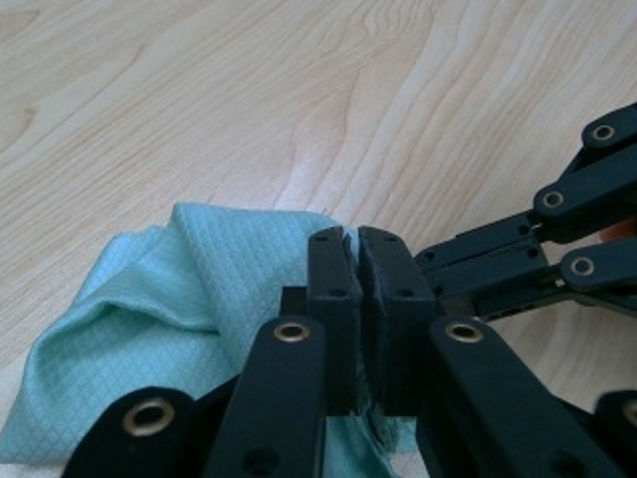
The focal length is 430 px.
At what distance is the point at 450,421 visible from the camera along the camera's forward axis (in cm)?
6.3

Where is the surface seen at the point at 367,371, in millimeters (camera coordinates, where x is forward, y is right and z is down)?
(84, 9, 26)

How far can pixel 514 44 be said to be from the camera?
10.04 inches

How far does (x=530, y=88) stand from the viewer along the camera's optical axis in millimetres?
235

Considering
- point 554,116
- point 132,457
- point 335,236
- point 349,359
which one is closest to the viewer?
point 132,457

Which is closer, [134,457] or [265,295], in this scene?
[134,457]

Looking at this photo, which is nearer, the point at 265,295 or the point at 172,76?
the point at 265,295

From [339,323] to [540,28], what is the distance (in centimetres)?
27.4

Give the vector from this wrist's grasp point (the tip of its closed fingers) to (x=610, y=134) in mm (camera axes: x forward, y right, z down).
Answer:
(4, 72, -36)

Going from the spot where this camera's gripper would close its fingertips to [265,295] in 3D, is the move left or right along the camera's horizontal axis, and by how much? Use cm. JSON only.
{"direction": "left", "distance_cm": 1.9}

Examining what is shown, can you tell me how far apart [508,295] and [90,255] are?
14.2 cm

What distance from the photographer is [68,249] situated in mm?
158

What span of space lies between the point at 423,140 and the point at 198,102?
0.356 ft

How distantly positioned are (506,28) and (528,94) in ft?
0.20

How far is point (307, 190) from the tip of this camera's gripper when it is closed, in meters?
0.08

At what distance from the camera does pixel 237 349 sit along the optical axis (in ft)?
0.33

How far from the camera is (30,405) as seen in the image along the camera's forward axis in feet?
0.34

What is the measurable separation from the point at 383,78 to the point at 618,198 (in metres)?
0.14

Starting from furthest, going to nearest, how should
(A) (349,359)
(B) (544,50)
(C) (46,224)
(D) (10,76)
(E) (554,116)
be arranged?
(B) (544,50) → (E) (554,116) → (D) (10,76) → (C) (46,224) → (A) (349,359)

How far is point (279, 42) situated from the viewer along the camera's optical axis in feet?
0.77

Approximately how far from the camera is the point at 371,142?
20.2 centimetres

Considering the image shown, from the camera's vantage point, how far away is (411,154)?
20.1 cm

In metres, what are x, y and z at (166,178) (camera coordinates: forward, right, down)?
(0.180, -0.064, -0.025)

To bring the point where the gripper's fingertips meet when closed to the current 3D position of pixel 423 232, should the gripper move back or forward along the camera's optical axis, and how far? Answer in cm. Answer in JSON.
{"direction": "forward", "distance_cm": 6.4}

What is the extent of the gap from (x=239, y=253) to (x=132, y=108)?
0.13 metres

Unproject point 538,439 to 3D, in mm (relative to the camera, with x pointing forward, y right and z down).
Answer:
(49, 25, 22)

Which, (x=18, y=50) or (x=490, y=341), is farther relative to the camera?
(x=18, y=50)
